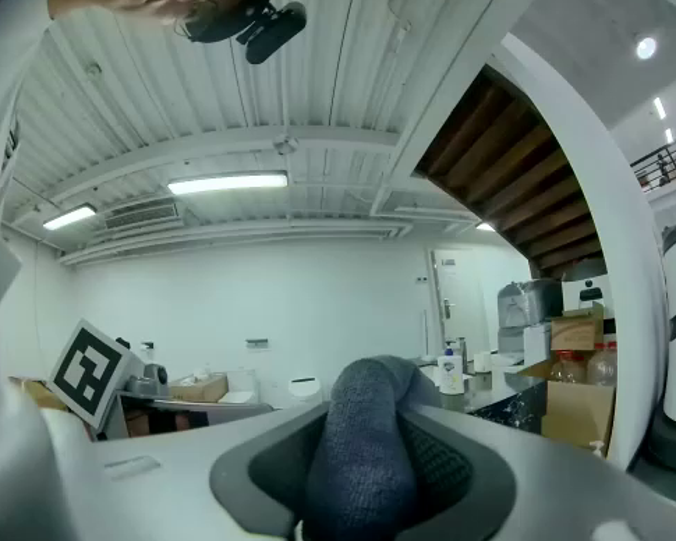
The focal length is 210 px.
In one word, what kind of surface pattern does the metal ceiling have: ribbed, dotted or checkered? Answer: Ribbed
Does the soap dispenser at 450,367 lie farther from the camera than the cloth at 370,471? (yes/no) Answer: yes
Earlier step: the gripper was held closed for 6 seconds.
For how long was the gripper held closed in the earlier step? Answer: 6 seconds
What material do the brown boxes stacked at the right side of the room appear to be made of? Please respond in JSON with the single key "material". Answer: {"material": "cardboard"}
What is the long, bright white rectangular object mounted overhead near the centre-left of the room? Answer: A ceiling light fixture
